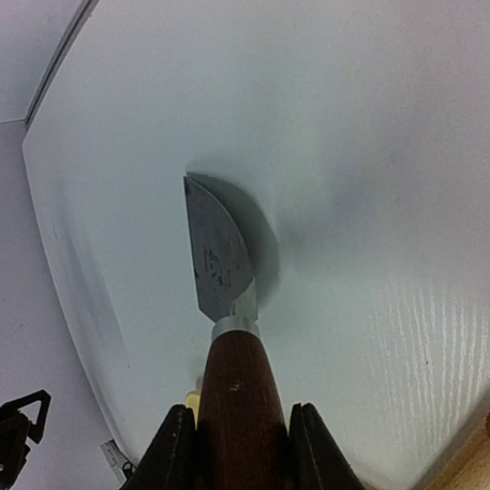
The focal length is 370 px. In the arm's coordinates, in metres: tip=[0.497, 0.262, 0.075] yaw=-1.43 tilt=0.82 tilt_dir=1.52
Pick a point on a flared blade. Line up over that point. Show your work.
Flared blade: pixel (219, 260)
Where the gripper would land: (387, 316)
Error right in the picture ≈ -0.101 m
Error up in the picture ≈ -0.003 m
Picture right, in the arm's axes = (cos(yaw), sin(yaw)) = (cos(-1.43), sin(-1.43)) = (0.140, -0.990)
Picture up, in the arm's axes = (-sin(yaw), cos(yaw)) = (0.990, 0.140)
Move = error right · picture right + error up · picture up = -0.101 · (0.140, -0.990) + (-0.003) · (0.990, 0.140) = (-0.017, 0.100) m
New position = tip + move = (0.497, 0.262) + (-0.017, 0.100) = (0.480, 0.362) m
Length of the move = √((-0.017)² + 0.100²) = 0.101 m
Lined up to begin with (within 0.02 m)? 0.101 ≥ 0.02, so no
